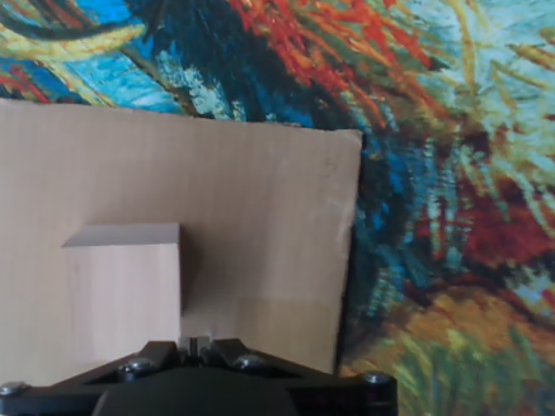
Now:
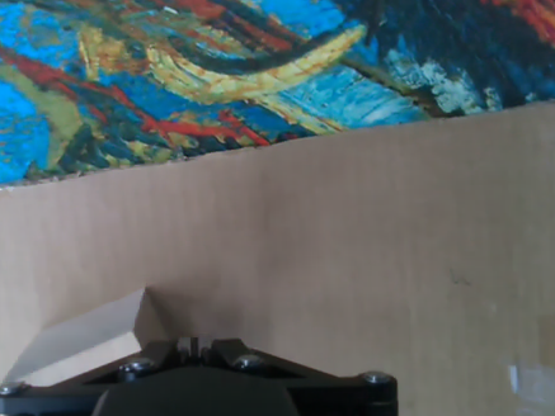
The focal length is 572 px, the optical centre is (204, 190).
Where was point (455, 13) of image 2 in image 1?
[220, 33]
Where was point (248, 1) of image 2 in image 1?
out of view
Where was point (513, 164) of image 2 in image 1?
[244, 167]
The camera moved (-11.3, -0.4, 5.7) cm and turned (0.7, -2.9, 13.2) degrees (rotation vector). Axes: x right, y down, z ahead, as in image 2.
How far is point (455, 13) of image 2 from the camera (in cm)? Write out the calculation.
Same point in image 1: (220, 33)
Lens distortion: small
Corrected for the turn = (220, 33) rotated by (-0.7, 2.9, -13.2) degrees = (213, 37)
Parallax in x = 213 - 455 = -242 px
Pixels from centre = 213 - 204 = 9 px
Depth = (focal length * move right - pixels from centre * move ahead) / parallax = (572 * (-11.3) - 9 * 5.7) / (-242) = (-6463.6 - 51.3) / (-242) = -6514.9 / (-242) = 26.9 cm
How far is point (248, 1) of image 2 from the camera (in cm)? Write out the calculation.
Same point in image 1: out of view, so can't triangulate
Depth by eye ≈ 27.0 cm
